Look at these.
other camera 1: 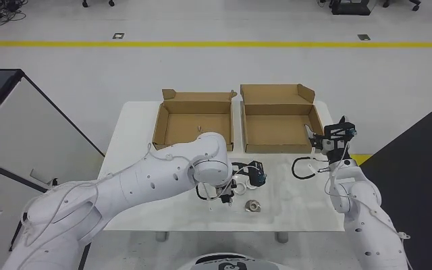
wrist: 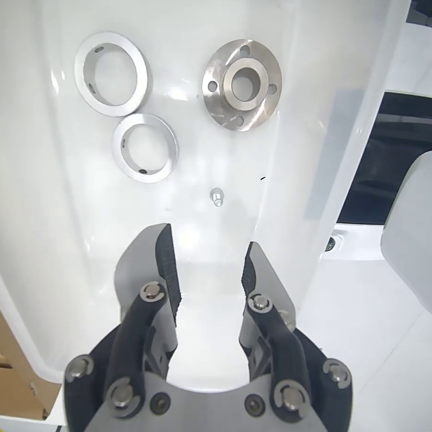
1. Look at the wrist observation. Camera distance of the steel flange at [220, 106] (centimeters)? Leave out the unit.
16.2
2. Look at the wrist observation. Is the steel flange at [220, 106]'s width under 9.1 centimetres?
Yes.
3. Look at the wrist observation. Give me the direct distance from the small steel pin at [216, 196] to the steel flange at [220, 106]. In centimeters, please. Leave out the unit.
7.0
